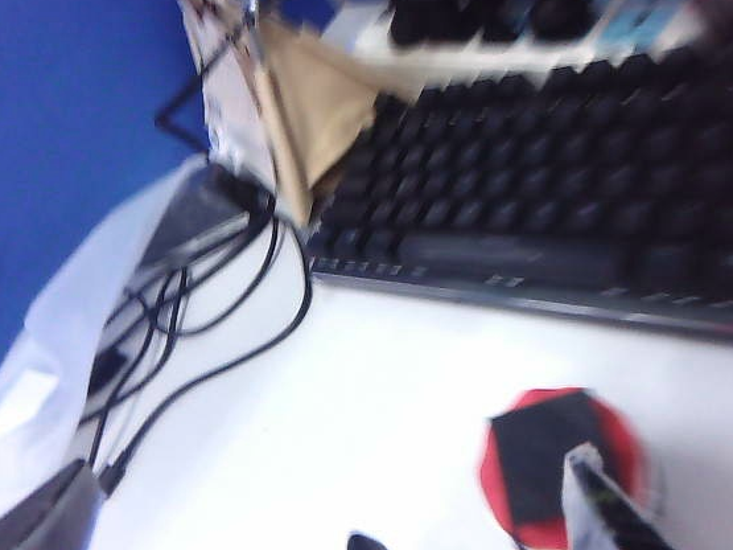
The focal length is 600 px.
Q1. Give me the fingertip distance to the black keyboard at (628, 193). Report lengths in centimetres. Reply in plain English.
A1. 20.5 centimeters, roughly.

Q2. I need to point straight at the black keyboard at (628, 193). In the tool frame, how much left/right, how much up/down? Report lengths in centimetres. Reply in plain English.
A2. Move the gripper 11.0 centimeters to the right and 3.9 centimeters down.

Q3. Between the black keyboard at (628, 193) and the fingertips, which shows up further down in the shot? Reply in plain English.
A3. In the shot, the fingertips appear further down.

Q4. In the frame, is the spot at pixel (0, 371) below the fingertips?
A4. No.

